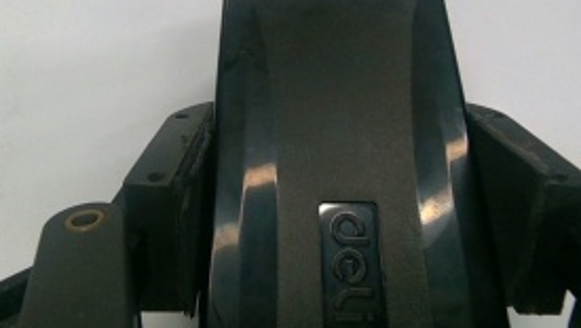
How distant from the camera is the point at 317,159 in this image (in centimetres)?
8.5

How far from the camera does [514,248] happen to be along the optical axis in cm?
7.6

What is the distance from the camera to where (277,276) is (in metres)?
0.08

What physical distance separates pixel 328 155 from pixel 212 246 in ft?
0.09

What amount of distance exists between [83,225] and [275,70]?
4.6cm

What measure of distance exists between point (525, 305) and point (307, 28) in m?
0.07

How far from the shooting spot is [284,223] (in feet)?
0.26

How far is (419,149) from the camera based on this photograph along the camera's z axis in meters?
0.09

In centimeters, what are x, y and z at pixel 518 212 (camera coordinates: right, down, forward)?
(3.7, 0.8, 7.5)

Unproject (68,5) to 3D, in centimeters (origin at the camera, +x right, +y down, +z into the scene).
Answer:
(-6.7, -4.7, 13.3)

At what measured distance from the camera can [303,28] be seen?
0.316 feet

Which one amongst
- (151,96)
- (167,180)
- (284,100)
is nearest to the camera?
(167,180)

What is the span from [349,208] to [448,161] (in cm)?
2.1

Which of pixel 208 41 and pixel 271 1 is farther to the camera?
pixel 208 41

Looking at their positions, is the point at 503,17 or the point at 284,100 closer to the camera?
the point at 284,100

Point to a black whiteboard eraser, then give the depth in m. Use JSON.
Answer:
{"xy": [334, 195], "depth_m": 0.082}

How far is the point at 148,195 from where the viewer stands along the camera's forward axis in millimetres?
68

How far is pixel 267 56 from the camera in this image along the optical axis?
0.307 feet
